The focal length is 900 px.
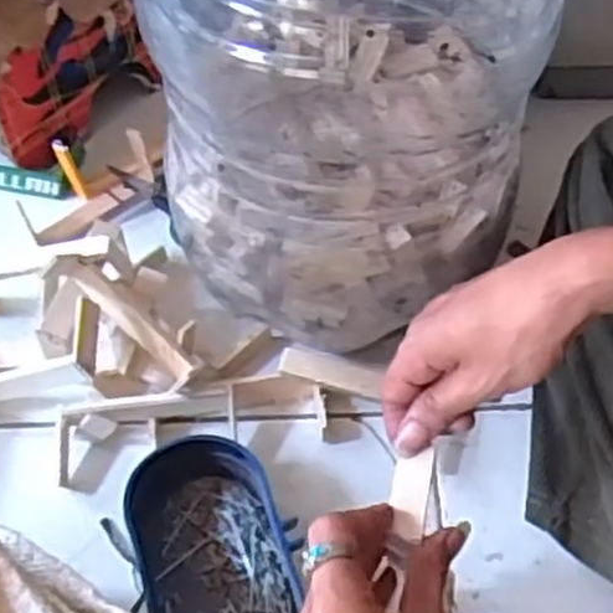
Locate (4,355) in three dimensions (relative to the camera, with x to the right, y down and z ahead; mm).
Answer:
(-205, 32, 643)

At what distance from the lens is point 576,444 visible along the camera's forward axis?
579 mm

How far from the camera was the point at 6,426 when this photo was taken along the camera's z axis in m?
0.62

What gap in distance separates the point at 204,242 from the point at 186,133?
0.250 ft

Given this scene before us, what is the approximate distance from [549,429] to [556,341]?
0.613 ft

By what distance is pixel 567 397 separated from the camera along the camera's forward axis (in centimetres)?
58.7

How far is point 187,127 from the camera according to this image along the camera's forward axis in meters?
0.53

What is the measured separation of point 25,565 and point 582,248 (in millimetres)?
300

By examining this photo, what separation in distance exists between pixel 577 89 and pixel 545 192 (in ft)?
0.44

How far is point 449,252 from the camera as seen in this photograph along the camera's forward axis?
56.3cm

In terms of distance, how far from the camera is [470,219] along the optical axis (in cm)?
56.1

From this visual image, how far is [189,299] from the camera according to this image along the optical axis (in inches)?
26.80

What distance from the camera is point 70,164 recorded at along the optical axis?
72.0 cm

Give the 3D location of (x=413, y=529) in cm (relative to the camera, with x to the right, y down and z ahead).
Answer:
(5.5, 11.1, 45.7)

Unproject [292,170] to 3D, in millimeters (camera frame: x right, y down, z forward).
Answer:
(-7, -76, 497)

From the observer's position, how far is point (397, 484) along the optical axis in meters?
0.47
